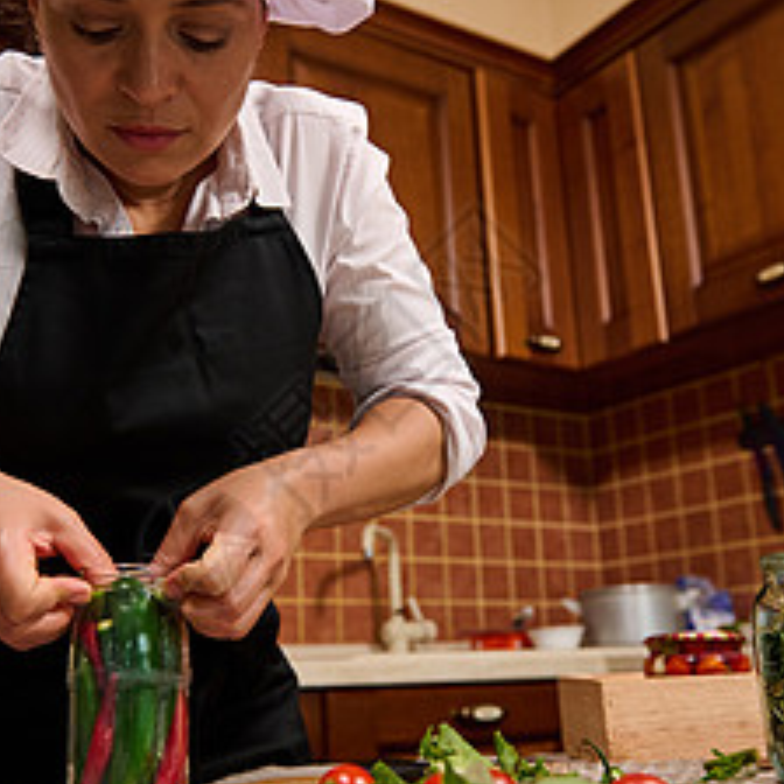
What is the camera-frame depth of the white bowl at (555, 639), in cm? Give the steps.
Edges: (529, 638), (583, 636)
Physical span parallel to the image plane ≈ 11.1 cm
Span in the image = √((583 − 529)² + (638 − 636)²) = 54 px
Focal length ≈ 1110 px
Distance = focal length × physical span / span in the image = 1110 × 11.1 / 54 = 228.2 cm
